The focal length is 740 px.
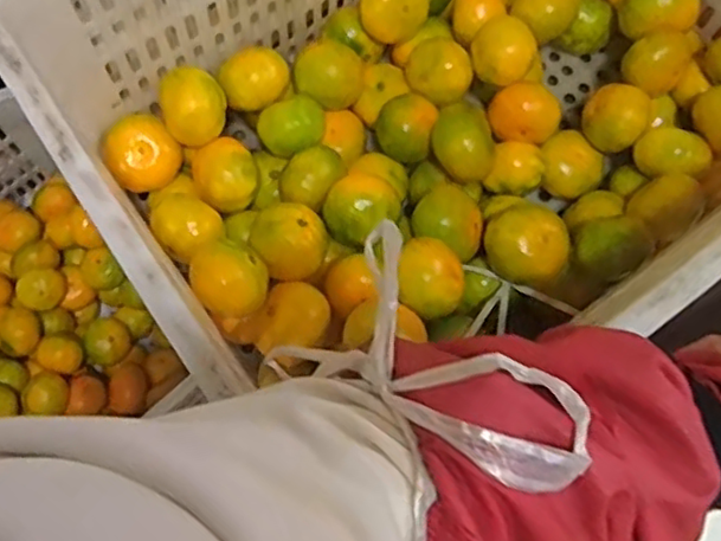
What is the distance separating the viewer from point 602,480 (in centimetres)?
29.4

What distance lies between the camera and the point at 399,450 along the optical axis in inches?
10.84

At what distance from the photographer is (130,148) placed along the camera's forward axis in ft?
2.114

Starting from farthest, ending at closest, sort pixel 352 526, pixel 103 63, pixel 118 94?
1. pixel 118 94
2. pixel 103 63
3. pixel 352 526

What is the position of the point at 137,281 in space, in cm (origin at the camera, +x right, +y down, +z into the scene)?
(-12.3, 0.5, 40.0)

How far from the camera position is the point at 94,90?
605mm

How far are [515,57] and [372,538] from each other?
20.65 inches

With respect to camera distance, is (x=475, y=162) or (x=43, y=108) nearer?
(x=43, y=108)

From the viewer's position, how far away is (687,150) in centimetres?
66.5

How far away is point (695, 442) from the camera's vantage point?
0.327m

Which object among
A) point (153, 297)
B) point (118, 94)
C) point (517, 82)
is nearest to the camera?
point (153, 297)

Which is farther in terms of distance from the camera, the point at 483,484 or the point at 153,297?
the point at 153,297

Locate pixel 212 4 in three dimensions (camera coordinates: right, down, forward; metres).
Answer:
(-0.126, -0.226, 0.604)

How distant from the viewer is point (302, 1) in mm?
679

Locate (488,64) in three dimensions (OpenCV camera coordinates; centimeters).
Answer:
(11.8, -19.2, 68.0)

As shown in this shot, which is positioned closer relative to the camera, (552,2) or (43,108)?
(43,108)

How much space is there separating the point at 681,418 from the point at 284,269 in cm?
35.8

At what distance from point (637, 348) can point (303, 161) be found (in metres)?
0.365

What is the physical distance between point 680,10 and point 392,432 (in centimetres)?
59.8

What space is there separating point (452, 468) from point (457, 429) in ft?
0.049

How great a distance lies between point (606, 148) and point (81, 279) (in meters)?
0.794

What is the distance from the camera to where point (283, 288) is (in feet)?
2.048

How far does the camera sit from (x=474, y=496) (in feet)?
0.894
